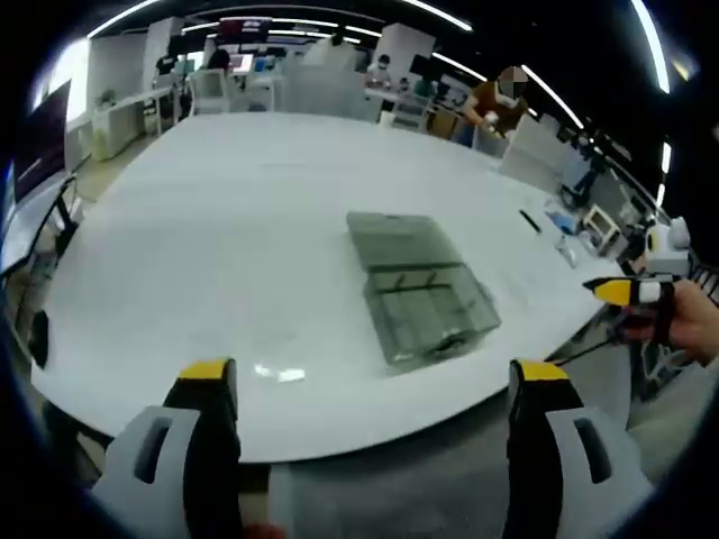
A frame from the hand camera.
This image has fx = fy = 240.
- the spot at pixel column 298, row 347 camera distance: 25 centimetres
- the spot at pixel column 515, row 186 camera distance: 99 centimetres
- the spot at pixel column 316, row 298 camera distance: 30 centimetres
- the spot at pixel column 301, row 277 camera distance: 31 centimetres
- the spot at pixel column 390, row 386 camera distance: 24 centimetres
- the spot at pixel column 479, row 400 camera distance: 24 centimetres
